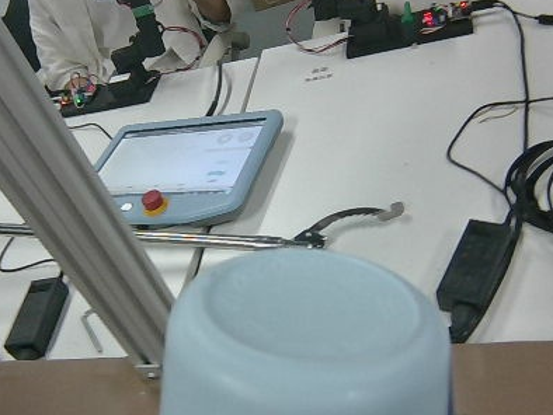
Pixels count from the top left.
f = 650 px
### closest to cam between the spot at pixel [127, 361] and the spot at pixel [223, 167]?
The spot at pixel [127, 361] is nearer.

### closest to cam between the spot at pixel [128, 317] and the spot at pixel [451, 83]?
The spot at pixel [128, 317] is nearer.

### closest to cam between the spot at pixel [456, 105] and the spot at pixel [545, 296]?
The spot at pixel [545, 296] is nearer.

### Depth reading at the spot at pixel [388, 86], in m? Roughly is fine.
Depth: 0.98 meters.

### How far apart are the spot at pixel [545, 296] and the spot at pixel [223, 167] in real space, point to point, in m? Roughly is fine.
~0.44 meters

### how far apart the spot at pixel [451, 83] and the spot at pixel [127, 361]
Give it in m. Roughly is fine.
Approximately 0.59 meters.

